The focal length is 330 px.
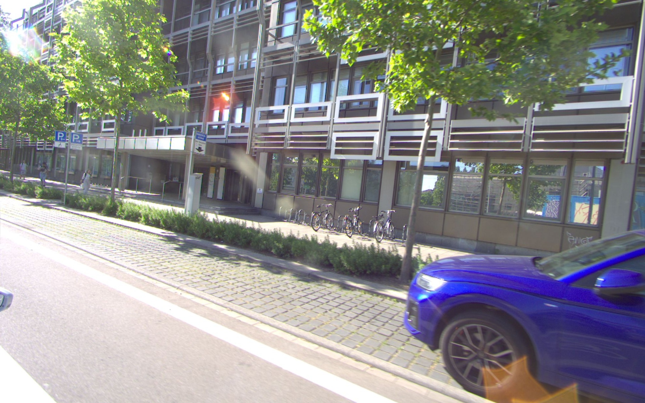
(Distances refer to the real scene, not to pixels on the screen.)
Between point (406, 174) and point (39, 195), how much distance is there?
1688cm

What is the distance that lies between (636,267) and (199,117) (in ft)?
89.6

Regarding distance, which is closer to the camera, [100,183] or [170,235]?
[170,235]

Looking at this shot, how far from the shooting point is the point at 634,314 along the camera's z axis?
2.48 meters

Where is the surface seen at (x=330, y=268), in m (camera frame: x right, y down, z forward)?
(0.14, 1.23, 7.26)

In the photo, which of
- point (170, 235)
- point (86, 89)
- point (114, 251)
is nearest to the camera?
point (114, 251)

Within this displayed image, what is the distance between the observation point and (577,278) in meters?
2.79

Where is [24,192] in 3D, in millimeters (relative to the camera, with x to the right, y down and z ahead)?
(-15263, -856, 16895)

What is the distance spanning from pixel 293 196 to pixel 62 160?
29.4m

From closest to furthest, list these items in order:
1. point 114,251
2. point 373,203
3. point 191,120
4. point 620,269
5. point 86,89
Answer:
point 620,269 < point 114,251 < point 86,89 < point 373,203 < point 191,120

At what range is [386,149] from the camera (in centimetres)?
1315

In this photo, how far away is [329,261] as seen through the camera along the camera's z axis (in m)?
7.40

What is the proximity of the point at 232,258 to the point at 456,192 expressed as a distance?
30.0 ft

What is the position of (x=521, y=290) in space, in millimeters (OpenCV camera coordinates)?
(1714, 666, 2874)

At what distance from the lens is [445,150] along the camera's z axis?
11866mm

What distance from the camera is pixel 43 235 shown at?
7870 mm

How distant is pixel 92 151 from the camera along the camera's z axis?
1211 inches

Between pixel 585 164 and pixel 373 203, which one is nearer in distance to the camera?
pixel 585 164

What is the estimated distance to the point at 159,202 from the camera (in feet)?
61.7

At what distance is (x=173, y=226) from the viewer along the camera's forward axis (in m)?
9.86

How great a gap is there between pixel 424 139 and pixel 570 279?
4086 millimetres

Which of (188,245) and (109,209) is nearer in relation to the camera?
(188,245)

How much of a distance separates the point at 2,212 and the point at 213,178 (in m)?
14.5
